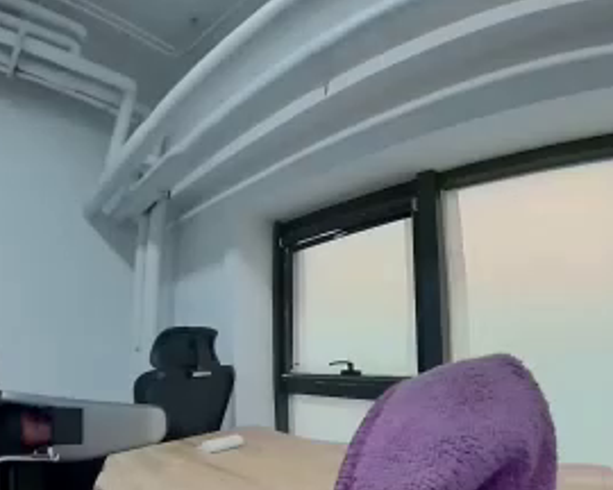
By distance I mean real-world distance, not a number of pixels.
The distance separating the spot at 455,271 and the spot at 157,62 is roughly 2.21 m.
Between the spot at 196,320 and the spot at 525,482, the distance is 2.01 m.
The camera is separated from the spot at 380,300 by 1.48 m.
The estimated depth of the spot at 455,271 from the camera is 1.27 m.
